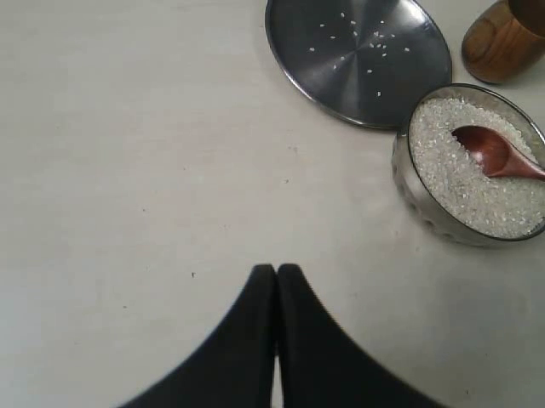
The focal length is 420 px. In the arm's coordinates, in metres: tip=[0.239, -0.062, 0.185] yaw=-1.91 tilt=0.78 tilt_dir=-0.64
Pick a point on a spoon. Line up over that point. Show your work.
Spoon: pixel (492, 152)
Where the gripper would land: (193, 328)
Offset right in the picture ~ 0.227 m
Offset up in the picture ~ 0.140 m
Picture right, in the arm's axes = (cos(yaw), sin(yaw)) = (cos(-1.91), sin(-1.91)) = (-0.333, -0.943)
Picture up, in the arm's axes = (-sin(yaw), cos(yaw)) = (0.943, -0.333)
Move = offset right * picture right + offset up * picture up = 0.227 * (-0.333, -0.943) + 0.140 * (0.943, -0.333) = (0.056, -0.261) m
New position = tip + move = (0.239, -0.062) + (0.056, -0.261) = (0.295, -0.323) m
Length of the move = sqrt(0.056**2 + (-0.261)**2) = 0.267 m
Already lined up (within 0.02 m)? 0.267 >= 0.02, so no
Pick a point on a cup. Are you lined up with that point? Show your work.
Cup: pixel (504, 42)
Where the gripper would land: (193, 328)
Offset right in the picture ~ 0.271 m
Offset up in the picture ~ 0.265 m
Picture right, in the arm's axes = (cos(yaw), sin(yaw)) = (cos(-1.91), sin(-1.91)) = (-0.333, -0.943)
Picture up, in the arm's axes = (-sin(yaw), cos(yaw)) = (0.943, -0.333)
Move = offset right * picture right + offset up * picture up = 0.271 * (-0.333, -0.943) + 0.265 * (0.943, -0.333) = (0.160, -0.344) m
New position = tip + move = (0.239, -0.062) + (0.160, -0.344) = (0.399, -0.406) m
Length of the move = sqrt(0.160**2 + (-0.344)**2) = 0.379 m
Lined up (within 0.02 m)? 0.379 >= 0.02, so no
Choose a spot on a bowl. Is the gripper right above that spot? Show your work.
Bowl: pixel (438, 218)
Where the gripper would land: (193, 328)
Offset right in the picture ~ 0.170 m
Offset up in the picture ~ 0.079 m
Picture right, in the arm's axes = (cos(yaw), sin(yaw)) = (cos(-1.91), sin(-1.91)) = (-0.333, -0.943)
Picture up, in the arm's axes = (-sin(yaw), cos(yaw)) = (0.943, -0.333)
Move = offset right * picture right + offset up * picture up = 0.170 * (-0.333, -0.943) + 0.079 * (0.943, -0.333) = (0.018, -0.187) m
New position = tip + move = (0.239, -0.062) + (0.018, -0.187) = (0.257, -0.249) m
Length of the move = sqrt(0.018**2 + (-0.187)**2) = 0.188 m
Lined up (within 0.02 m)? 0.188 >= 0.02, so no
